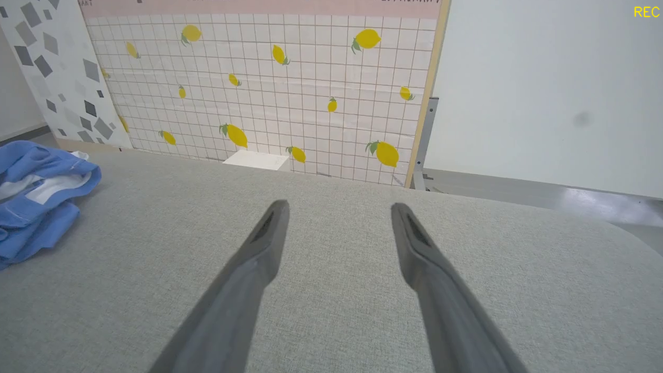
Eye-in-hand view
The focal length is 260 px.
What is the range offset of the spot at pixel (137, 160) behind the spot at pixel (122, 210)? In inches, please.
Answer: 6.0 inches
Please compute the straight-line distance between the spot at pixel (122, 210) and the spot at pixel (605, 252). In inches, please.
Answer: 25.5 inches
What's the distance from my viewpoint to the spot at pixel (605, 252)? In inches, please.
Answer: 12.9 inches
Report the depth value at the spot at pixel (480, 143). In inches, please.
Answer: 40.0 inches
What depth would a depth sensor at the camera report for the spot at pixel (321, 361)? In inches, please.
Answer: 7.9 inches
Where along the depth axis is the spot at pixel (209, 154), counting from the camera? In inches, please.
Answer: 43.6 inches
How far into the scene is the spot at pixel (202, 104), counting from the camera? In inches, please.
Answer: 39.3 inches
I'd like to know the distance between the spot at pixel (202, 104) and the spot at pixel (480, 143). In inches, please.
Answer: 43.1 inches
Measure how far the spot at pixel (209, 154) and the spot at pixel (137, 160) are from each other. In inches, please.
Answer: 24.6 inches
